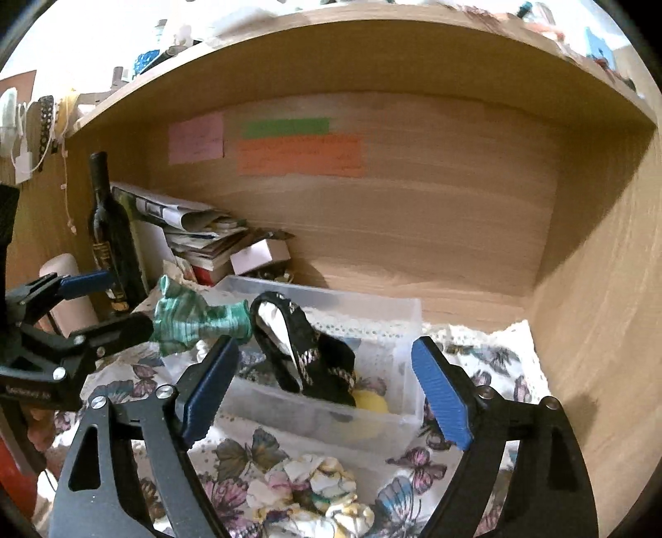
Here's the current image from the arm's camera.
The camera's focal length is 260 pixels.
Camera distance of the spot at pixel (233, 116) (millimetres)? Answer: 352mm.
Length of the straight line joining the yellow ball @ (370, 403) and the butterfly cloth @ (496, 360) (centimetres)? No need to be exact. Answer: 20cm.
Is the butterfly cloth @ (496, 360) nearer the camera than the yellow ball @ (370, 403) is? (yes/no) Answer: No.
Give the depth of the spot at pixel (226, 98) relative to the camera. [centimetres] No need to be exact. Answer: 30cm.
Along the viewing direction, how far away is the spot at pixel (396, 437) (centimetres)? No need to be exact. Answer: 16cm.
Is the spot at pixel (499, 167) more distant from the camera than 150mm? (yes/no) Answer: Yes.
